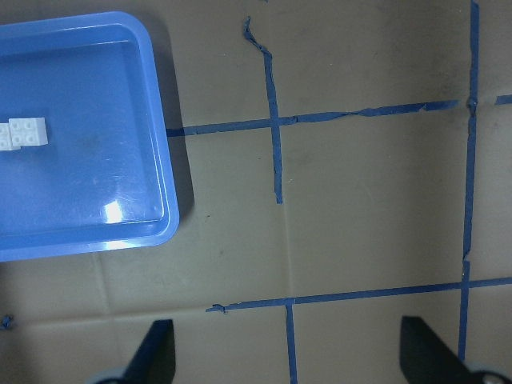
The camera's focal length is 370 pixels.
The block seen at (27, 131) sits sixteen inches from the gripper's fingertips.
